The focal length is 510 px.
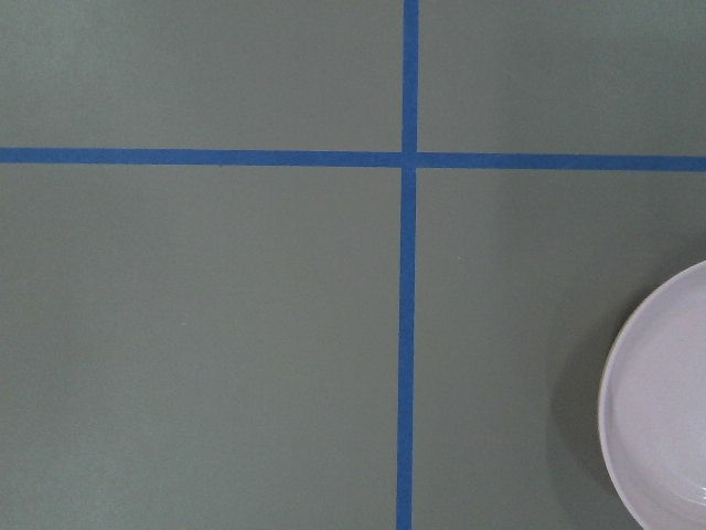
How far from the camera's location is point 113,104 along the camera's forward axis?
0.340 metres

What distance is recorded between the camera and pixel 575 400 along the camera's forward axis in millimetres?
340

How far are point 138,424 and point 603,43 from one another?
1.312 ft

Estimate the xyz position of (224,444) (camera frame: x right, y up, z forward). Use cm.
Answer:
(-8.6, -11.8, 34.1)

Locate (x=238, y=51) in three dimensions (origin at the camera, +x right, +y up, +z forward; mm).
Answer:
(-76, 143, 339)

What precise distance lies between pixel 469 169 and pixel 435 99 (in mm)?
51

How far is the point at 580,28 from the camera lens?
0.338 meters

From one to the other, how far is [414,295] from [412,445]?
100 mm

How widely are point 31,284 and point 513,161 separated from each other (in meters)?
0.331

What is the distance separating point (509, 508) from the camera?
341mm

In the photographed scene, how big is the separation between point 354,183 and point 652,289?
210 millimetres

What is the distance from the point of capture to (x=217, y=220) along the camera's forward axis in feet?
1.116

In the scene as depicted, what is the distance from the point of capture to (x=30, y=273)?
341mm

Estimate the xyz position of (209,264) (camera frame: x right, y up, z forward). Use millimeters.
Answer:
(-96, 2, 340)

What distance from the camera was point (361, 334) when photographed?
34.1 centimetres

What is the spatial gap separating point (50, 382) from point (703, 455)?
1.425 feet

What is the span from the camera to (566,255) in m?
0.340

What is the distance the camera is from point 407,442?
341 millimetres
